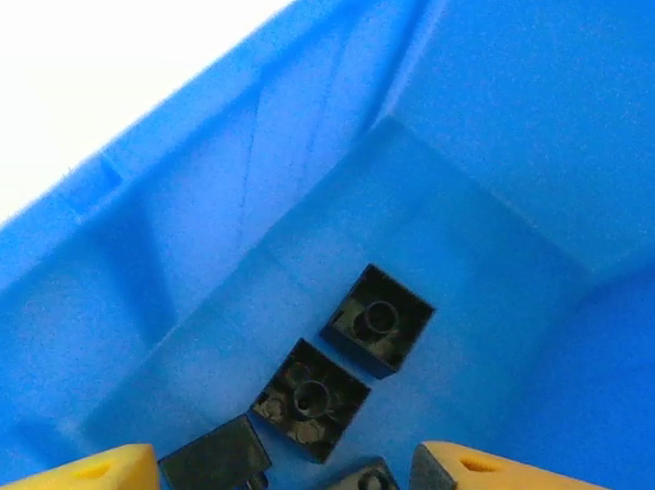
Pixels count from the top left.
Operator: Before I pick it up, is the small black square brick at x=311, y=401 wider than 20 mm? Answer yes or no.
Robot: yes
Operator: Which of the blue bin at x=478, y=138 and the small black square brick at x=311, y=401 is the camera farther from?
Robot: The blue bin is the farther one.
